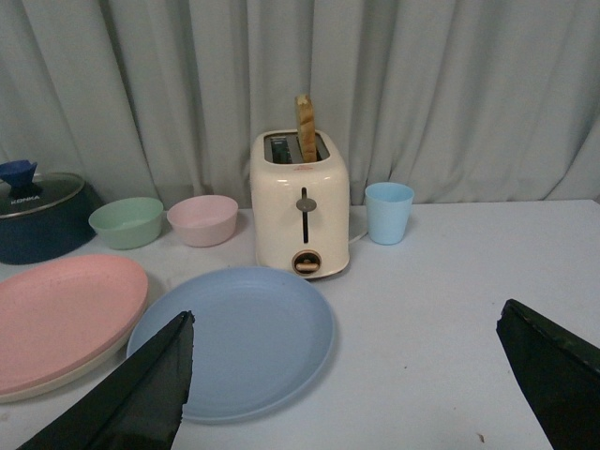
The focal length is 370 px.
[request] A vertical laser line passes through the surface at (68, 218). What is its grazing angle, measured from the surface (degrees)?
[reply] 1
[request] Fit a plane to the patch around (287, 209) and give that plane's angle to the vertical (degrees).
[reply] 4
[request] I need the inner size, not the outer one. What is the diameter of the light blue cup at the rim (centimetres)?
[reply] 8.0
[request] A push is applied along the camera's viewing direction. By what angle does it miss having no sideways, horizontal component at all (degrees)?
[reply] 60
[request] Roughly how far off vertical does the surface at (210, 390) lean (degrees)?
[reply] 88
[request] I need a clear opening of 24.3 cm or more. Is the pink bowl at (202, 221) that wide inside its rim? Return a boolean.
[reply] False
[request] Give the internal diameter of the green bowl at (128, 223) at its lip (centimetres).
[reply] 10.9
